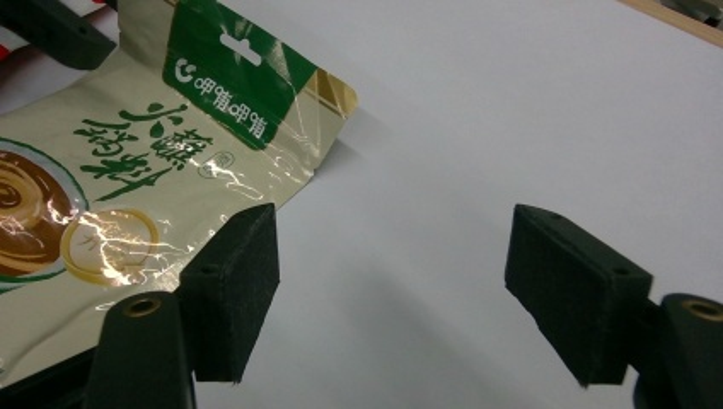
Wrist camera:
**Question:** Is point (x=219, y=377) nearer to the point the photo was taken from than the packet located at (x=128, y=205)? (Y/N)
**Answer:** Y.

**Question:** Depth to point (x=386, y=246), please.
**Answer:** 15.5 cm.

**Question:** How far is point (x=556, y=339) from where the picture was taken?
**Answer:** 8.1 cm.

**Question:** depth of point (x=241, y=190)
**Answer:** 16.0 cm.

